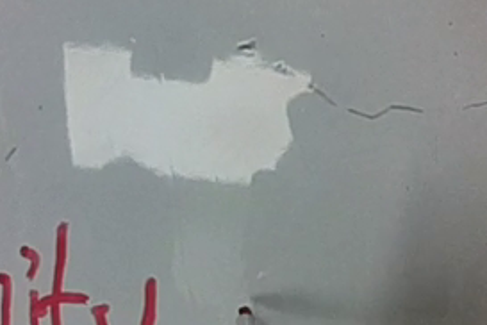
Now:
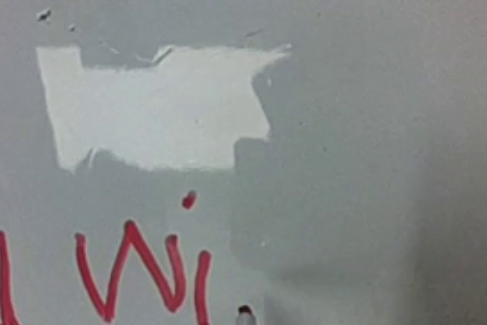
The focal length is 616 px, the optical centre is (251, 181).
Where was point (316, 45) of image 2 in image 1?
out of view
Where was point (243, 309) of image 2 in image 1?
moved
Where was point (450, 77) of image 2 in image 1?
out of view
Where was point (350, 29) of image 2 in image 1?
out of view
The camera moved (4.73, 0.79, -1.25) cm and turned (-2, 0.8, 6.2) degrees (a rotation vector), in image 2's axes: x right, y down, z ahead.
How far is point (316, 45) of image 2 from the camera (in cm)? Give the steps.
Match in image 1: out of view, so can't triangulate
Depth ≈ 14.5 cm
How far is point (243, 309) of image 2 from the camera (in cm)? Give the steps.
Match in image 1: it moved, so can't triangulate
Depth ≈ 16.5 cm
